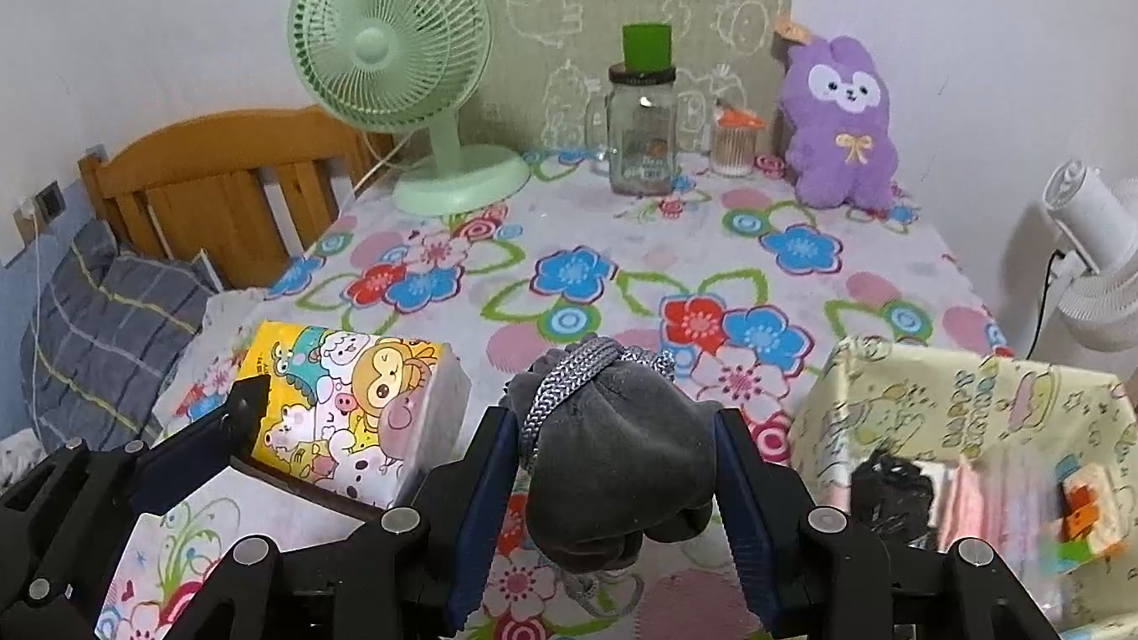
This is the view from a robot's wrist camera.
Prompt: Planning a pinch grasp on the small jar at column 642, row 104: how wide is it? Report lengths in cm.
Response: 7.2

Prompt: Camera distance of the green desk fan? Report lengths in cm.
Response: 38.8

Prompt: Let me check the distance from the grey drawstring pouch at column 618, row 448 to the purple plush bunny at column 842, row 157. Report lengths in cm.
Response: 50.8

Prompt: What's the camera's distance to the fabric bin? Report lengths in cm.
Response: 22.6

